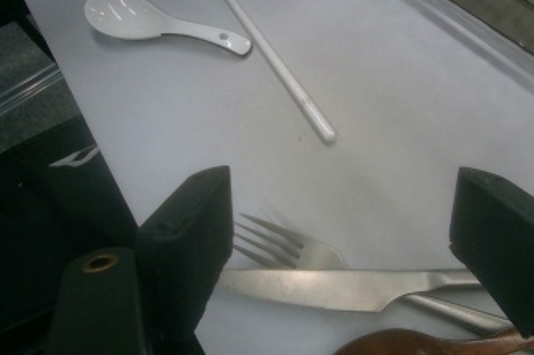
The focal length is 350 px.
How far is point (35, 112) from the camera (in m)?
1.098
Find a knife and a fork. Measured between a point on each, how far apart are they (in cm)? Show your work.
Knife: pixel (346, 290), depth ≈ 17.1 cm
Fork: pixel (300, 253), depth ≈ 18.6 cm
Difference across the image ≈ 2.7 cm
Depth difference = 18.6 - 17.1 = 1.5 cm
Total distance = √(difference across the image² + depth difference²) = √(2.7² + 1.5²) = 3.1 cm
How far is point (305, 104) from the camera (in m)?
0.232
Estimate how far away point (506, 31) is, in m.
0.230
